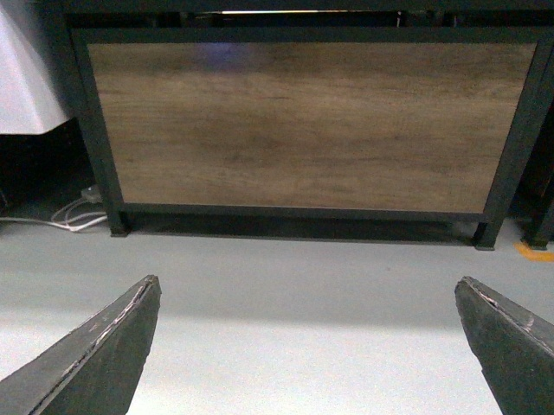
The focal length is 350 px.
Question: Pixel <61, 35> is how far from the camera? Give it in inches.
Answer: It's 28.8 in away.

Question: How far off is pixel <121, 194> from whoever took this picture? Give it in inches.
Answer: It's roughly 37.0 in from the lens.

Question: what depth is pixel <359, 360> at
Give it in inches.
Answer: Roughly 26.2 in.

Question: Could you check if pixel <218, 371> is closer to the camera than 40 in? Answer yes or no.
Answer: Yes.

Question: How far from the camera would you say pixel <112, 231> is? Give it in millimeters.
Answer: The depth is 1009 mm.

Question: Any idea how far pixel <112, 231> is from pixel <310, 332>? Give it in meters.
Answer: I'd say 0.651 m.

